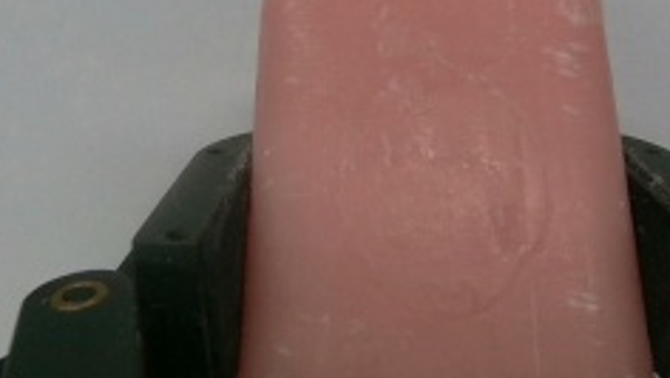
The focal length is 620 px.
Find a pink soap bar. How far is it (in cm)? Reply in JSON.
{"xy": [449, 362], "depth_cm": 7.2}
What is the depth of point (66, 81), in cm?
13.5
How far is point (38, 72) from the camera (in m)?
0.136
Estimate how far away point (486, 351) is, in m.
0.072
